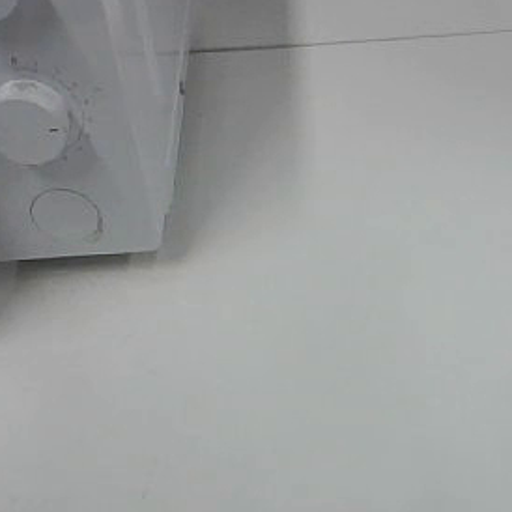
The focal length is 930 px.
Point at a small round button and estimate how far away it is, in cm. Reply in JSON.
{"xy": [68, 215], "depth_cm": 49.8}
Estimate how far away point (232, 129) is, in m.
0.626
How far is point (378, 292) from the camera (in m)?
0.513
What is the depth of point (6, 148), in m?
0.448
